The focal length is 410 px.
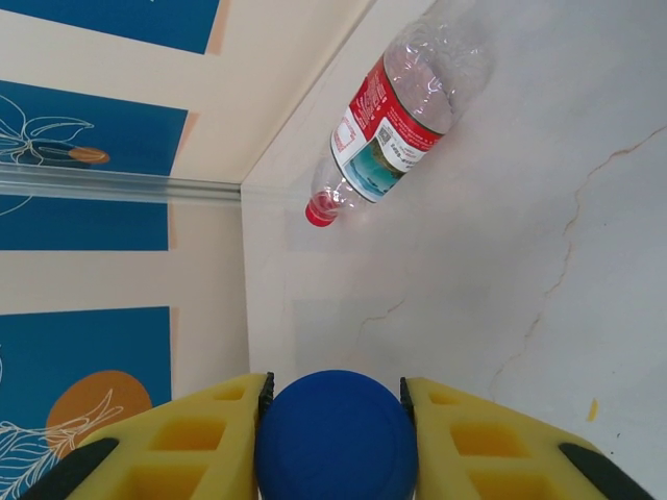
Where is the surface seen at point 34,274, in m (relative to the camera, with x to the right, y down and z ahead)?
(-0.502, 0.041, 0.686)

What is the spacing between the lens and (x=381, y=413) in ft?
0.25

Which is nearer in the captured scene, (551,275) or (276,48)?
(551,275)

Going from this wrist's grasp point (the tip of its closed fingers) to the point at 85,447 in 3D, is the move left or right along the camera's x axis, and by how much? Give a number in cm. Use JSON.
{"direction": "left", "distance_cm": 3.8}

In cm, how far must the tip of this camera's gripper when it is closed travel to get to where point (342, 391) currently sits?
1.5

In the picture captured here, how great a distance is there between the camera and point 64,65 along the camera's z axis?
468mm

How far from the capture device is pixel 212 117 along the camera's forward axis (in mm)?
601

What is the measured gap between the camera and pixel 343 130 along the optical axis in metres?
0.33

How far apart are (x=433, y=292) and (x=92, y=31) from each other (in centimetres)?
43.3

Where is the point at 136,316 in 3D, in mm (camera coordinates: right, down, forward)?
(-355, 120, 740)

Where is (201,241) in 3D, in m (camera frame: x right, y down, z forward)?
(-0.262, -0.018, 0.828)

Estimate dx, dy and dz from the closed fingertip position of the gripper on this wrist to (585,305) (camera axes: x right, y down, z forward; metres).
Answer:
(0.128, -0.005, 0.113)

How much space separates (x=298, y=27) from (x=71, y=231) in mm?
554

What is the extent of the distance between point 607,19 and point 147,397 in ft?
2.58

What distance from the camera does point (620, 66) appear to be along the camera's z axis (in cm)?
19.3

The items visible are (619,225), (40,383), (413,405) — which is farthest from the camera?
(40,383)

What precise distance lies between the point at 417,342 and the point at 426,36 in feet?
0.71

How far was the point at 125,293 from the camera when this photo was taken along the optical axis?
74.1cm

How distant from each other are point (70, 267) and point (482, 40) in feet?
2.40

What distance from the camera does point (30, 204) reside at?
70.6 cm

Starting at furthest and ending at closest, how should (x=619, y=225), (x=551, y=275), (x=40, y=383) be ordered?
1. (x=40, y=383)
2. (x=551, y=275)
3. (x=619, y=225)

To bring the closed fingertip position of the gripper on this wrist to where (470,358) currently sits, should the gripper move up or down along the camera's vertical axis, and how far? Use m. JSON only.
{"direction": "down", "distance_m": 0.040}

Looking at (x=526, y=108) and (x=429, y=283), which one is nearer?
(x=526, y=108)

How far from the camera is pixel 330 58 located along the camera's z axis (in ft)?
1.55

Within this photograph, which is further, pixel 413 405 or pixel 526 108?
pixel 526 108

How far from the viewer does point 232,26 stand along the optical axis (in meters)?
0.43

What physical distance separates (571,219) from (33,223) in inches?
31.79
